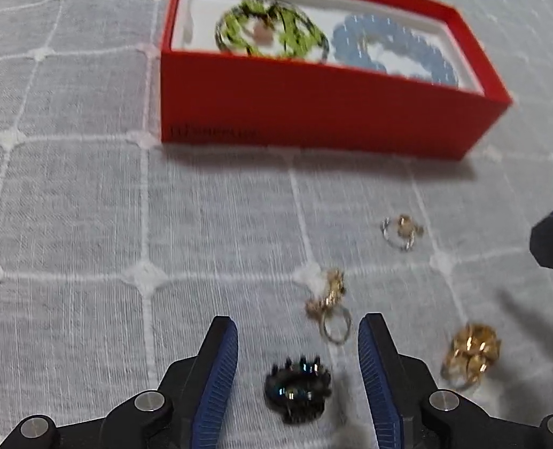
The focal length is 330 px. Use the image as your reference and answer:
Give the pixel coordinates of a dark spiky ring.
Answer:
[298,389]

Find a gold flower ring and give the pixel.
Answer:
(470, 353)

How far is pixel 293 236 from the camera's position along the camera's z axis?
0.173 metres

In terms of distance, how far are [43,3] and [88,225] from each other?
200 millimetres

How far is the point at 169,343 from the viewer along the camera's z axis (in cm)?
13.9

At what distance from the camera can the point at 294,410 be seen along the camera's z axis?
0.132 metres

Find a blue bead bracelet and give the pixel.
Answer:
(388,44)

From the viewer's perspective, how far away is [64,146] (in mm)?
168

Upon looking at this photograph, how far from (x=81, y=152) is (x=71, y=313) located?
0.253 ft

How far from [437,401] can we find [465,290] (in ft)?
0.392

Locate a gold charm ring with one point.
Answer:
(329, 302)

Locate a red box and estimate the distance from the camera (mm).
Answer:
[324, 116], 180 mm

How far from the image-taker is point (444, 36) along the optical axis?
0.719 feet

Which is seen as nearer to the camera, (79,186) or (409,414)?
(409,414)

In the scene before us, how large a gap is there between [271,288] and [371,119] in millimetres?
95

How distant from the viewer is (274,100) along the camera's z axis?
0.167m

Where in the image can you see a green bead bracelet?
(270, 28)

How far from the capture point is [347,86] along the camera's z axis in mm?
163

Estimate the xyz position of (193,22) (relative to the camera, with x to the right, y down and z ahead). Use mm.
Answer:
(-43, -101, 176)

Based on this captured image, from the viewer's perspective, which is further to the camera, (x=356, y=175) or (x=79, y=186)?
(x=356, y=175)

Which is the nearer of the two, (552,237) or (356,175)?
(552,237)

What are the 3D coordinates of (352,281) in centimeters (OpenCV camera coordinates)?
(3.3, 2.5, 16.8)

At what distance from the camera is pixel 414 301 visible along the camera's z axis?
170mm
